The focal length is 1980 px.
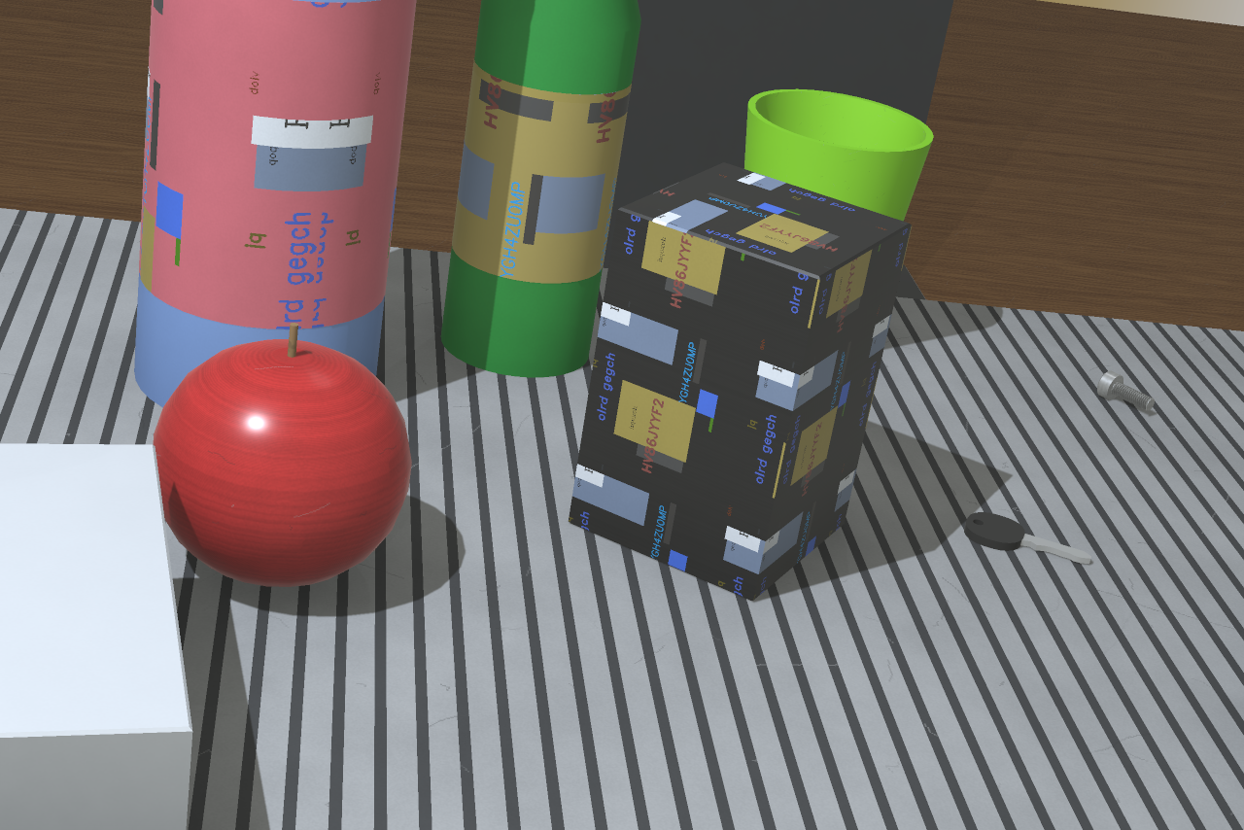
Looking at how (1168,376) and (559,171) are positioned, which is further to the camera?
(1168,376)

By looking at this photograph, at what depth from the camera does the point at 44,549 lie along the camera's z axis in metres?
0.508

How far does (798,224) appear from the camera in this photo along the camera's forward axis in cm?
63.4

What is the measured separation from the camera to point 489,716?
1.852ft

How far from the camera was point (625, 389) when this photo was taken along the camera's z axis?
643 millimetres

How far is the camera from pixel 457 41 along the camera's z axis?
157.62 inches

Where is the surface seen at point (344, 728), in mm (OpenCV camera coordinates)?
(-77, 87, 549)

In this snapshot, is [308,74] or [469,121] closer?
[308,74]

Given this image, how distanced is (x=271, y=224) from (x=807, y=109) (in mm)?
274

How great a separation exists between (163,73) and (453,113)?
295.8cm

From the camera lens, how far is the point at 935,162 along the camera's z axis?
3750mm

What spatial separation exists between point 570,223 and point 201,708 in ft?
0.886

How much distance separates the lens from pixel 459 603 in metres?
0.617

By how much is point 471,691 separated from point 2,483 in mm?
144

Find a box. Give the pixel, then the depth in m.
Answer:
(734, 373), 0.620 m

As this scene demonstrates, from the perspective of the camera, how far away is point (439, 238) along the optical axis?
3019 millimetres

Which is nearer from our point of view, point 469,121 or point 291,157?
point 291,157

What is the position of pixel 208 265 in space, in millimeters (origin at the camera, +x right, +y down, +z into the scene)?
(-140, -51, 672)
